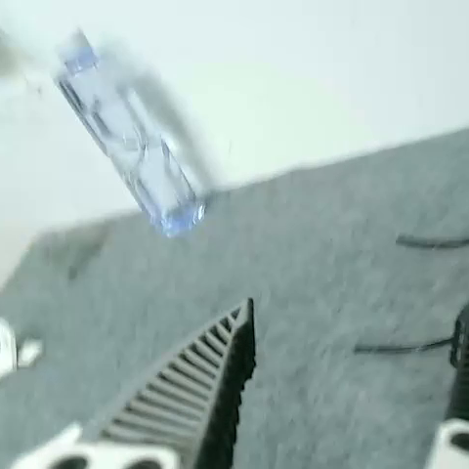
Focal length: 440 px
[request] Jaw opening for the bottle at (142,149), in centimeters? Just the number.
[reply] 7
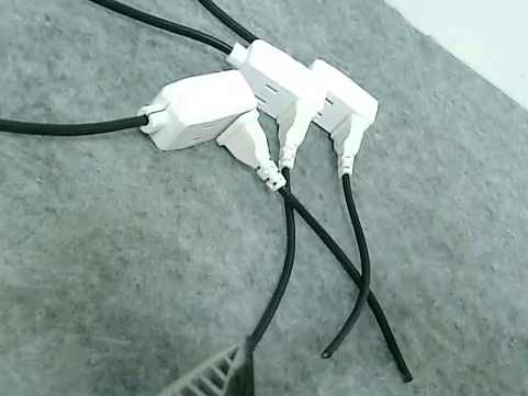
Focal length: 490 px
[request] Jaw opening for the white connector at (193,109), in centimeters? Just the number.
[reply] 3
